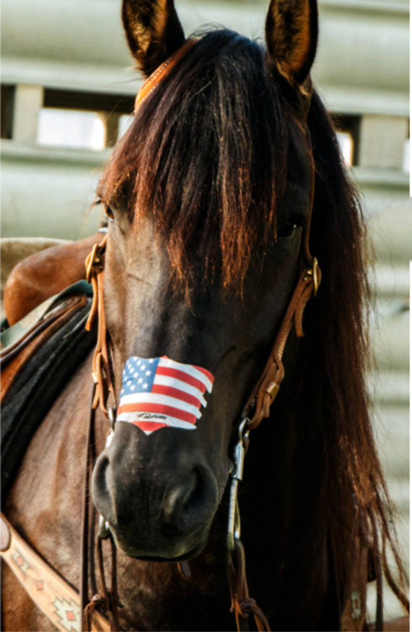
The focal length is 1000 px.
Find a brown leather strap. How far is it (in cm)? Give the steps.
Position in the image: (102, 333)
Opposite edges: (95, 245), (107, 417)
Span in pixels = sqrt((107 - 95)**2 + (417 - 245)**2) = 172 px
Physical span ~ 20.0 cm
Distance = focal length * physical span / span in pixels = 1000 * 20.0 / 172 = 116.3 cm
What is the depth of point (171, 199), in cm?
103.3
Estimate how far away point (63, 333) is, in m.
1.468
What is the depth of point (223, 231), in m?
1.025
